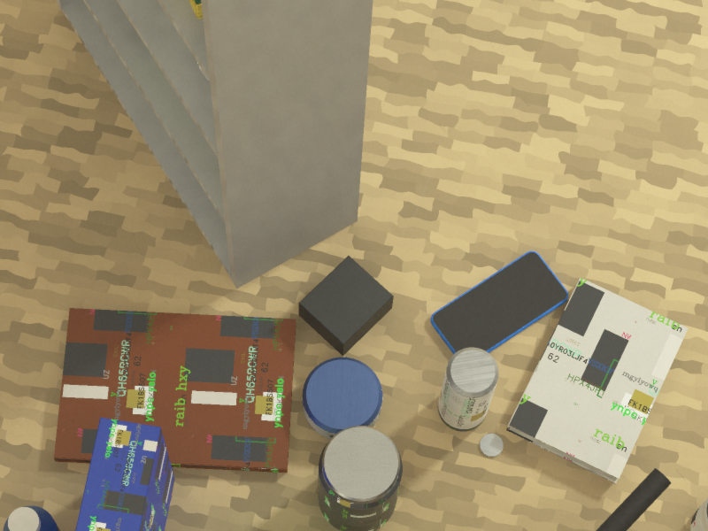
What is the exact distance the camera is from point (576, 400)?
1.93m

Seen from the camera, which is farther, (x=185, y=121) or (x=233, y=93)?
(x=185, y=121)

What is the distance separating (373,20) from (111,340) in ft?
1.61

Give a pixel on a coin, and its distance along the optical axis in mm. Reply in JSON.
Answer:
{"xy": [491, 445], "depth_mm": 1933}

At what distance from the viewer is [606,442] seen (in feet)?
6.29

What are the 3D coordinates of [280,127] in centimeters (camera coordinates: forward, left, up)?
(168.1, 6.8, 12.7)

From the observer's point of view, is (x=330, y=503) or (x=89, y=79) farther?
(x=89, y=79)

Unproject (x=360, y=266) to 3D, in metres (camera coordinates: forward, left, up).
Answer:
(1.961, -0.007, -0.001)

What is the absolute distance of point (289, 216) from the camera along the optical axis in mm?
1891

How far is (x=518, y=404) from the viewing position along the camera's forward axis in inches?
76.87

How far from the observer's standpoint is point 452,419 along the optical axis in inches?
75.05

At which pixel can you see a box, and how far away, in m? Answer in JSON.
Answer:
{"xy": [345, 305], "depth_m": 1.944}

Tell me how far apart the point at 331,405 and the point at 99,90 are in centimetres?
46.8

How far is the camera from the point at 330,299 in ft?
6.39

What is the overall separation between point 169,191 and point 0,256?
0.20m

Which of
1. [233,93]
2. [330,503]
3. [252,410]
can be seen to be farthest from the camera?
[252,410]

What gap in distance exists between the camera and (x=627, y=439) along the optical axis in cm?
192.0

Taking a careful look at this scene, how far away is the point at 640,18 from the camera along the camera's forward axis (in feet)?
6.97

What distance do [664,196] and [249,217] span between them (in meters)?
0.50
